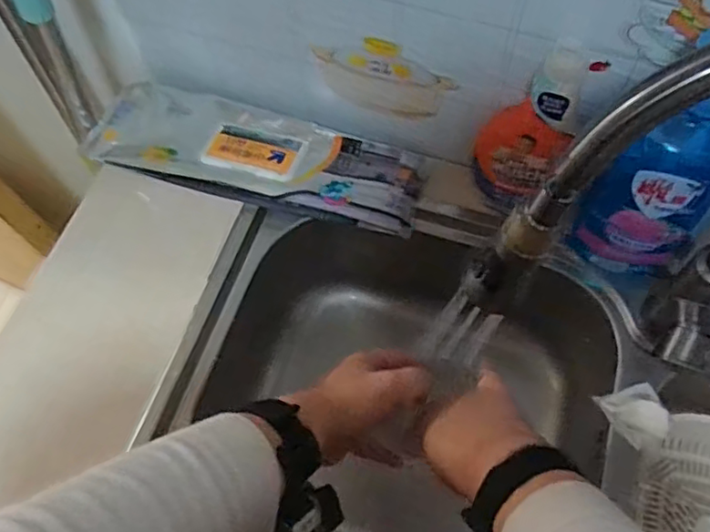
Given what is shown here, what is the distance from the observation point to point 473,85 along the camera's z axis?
558mm

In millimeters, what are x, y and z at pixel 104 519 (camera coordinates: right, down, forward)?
(-118, 120, 300)

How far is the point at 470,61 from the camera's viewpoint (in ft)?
1.773

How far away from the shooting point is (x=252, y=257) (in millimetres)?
651

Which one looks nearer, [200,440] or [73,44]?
[200,440]

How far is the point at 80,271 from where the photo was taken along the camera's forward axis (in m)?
0.660

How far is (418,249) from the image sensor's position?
733mm

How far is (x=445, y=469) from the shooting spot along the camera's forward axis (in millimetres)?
431

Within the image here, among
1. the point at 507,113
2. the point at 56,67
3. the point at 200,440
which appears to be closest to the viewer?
the point at 200,440

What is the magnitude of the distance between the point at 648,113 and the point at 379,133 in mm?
390

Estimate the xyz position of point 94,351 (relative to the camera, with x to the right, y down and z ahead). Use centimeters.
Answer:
(-26.8, 8.8, 65.6)

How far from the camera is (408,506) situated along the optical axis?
0.762m

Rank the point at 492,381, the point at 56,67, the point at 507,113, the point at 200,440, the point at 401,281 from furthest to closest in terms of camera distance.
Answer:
the point at 401,281 → the point at 56,67 → the point at 507,113 → the point at 492,381 → the point at 200,440

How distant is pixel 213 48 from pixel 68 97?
156 millimetres

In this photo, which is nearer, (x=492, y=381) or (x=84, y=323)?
(x=492, y=381)

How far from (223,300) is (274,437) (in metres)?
0.251

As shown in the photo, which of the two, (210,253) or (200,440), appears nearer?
(200,440)

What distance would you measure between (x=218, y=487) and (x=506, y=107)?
15.97 inches

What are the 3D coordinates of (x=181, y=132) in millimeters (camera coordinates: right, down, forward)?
(-193, -150, 705)

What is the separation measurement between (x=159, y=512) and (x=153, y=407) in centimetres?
27.4

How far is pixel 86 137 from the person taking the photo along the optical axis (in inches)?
27.11

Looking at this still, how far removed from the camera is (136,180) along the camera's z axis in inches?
26.68

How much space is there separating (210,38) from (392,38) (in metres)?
0.207
